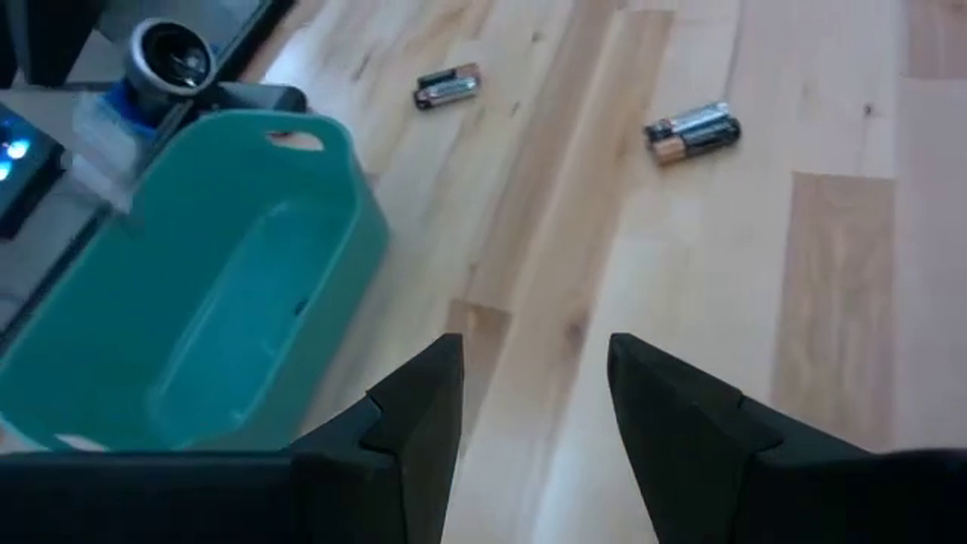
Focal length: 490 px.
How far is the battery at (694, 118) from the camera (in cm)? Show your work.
Real size ≈ 5.0 cm
Endpoints: (646, 136), (729, 106)
Apparent size = √((729 − 646)² + (136 − 106)²) = 88 px
Distance = focal length × real size / apparent size = 490 × 5.0 / 88 = 27.8 cm
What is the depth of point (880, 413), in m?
0.208
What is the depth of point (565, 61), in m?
0.364
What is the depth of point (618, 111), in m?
0.328
